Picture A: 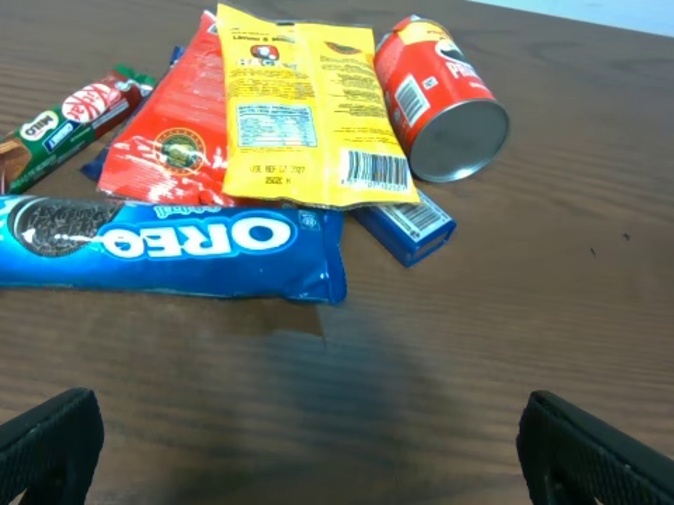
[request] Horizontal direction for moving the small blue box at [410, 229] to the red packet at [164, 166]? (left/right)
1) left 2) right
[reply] 1)
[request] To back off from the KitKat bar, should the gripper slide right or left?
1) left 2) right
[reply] 2)
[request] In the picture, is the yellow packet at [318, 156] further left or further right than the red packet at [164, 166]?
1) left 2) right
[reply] 2)
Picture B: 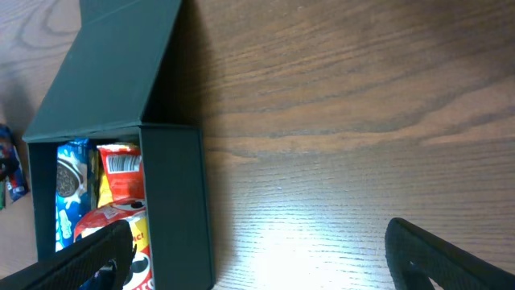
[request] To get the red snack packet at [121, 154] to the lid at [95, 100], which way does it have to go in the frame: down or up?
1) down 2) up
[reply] 2)
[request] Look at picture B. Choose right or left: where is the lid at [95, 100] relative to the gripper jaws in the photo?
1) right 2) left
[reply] 2)
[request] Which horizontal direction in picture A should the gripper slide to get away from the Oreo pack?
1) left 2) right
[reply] 2)
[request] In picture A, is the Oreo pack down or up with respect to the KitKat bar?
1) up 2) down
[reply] 2)
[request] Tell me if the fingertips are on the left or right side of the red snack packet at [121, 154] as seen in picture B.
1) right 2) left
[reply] 1)
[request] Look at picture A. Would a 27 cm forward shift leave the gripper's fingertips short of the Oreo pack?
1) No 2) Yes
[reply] 1)
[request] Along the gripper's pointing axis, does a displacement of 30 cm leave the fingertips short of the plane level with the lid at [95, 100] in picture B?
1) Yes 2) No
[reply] 2)
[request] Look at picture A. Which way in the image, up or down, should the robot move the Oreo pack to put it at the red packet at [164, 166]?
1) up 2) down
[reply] 1)
